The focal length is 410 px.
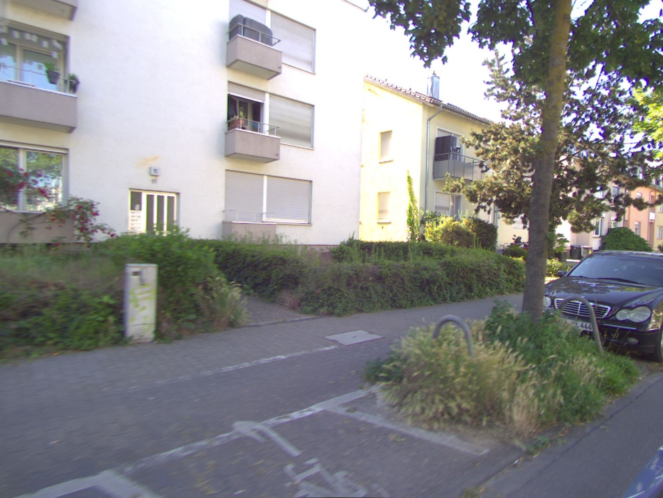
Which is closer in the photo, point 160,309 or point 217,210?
point 160,309

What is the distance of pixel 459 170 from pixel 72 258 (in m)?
16.6

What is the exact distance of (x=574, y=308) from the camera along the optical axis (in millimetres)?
5755

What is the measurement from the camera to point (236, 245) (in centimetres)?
1027

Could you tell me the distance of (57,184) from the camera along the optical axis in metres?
11.3

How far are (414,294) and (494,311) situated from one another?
161 cm

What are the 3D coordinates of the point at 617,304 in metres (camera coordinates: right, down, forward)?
(3.79, 0.70, 5.34)

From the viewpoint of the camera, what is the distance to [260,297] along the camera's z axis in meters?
8.57

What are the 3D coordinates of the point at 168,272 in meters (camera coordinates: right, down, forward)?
(-2.21, 0.31, 5.65)

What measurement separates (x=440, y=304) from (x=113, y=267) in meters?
6.38

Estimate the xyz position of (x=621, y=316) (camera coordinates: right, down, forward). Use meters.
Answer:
(3.85, 0.86, 5.37)

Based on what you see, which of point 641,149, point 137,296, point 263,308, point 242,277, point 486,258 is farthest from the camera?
point 641,149

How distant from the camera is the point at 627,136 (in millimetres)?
16922

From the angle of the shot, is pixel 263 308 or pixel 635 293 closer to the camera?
pixel 635 293

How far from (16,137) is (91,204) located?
7.11 feet

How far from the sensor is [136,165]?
39.4 ft

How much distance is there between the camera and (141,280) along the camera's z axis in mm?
5180

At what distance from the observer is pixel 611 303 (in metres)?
5.44

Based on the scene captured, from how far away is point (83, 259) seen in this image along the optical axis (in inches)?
350

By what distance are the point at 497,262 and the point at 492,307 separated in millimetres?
2462

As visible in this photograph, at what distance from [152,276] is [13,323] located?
1.50m

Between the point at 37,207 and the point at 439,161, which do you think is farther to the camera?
the point at 439,161

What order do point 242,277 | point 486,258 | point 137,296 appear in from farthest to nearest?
point 486,258 → point 242,277 → point 137,296
